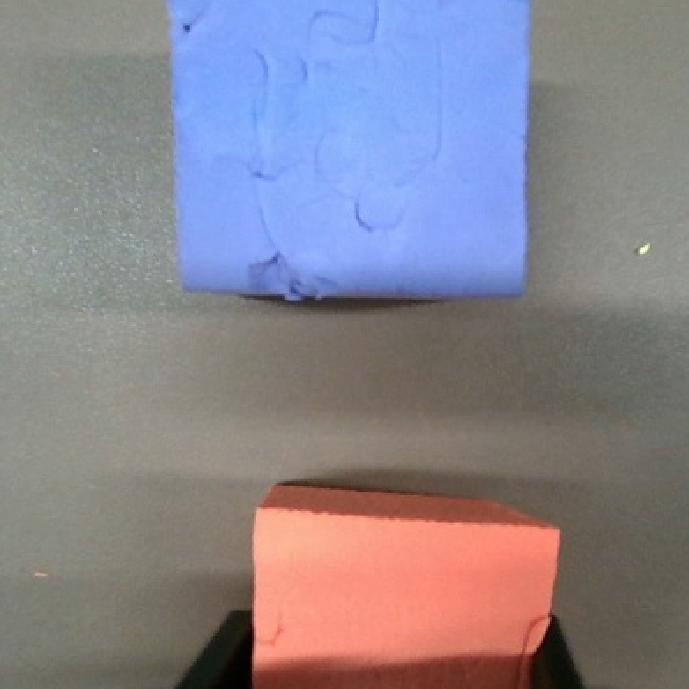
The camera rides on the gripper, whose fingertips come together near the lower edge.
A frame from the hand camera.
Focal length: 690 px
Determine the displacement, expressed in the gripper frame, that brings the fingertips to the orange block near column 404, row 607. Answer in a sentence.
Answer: It needs 0.2 inches to the right, 1.0 inches up and 1.0 inches back.
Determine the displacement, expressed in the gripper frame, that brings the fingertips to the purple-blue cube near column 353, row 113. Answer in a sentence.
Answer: It needs 0.2 inches to the left, 4.6 inches up and 1.4 inches back.
